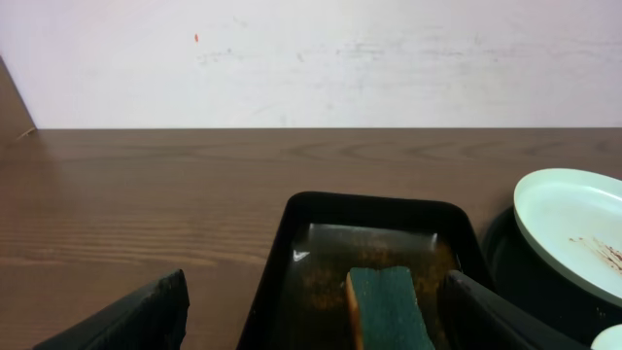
[INFO] the plate @ <567, 198> left/right of gripper: right
[INFO] gripper advance to level with the plate @ <567, 198>: 0.258 meters
